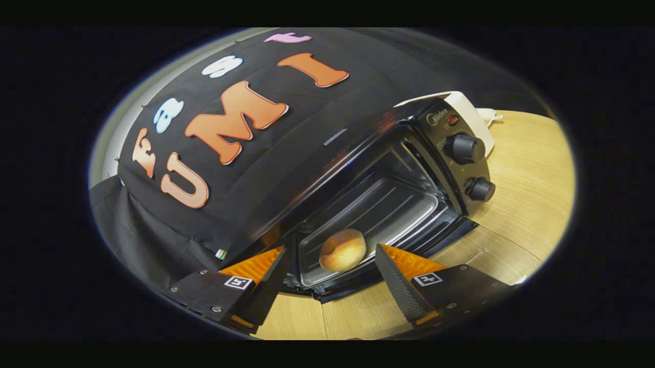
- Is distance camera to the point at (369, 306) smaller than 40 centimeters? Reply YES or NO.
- YES.
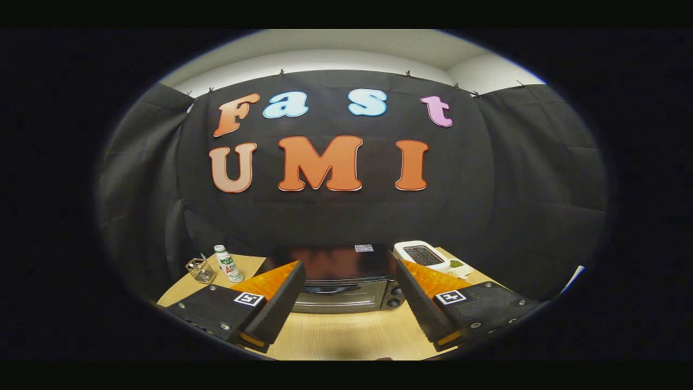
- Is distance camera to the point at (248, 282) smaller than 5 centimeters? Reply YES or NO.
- NO.
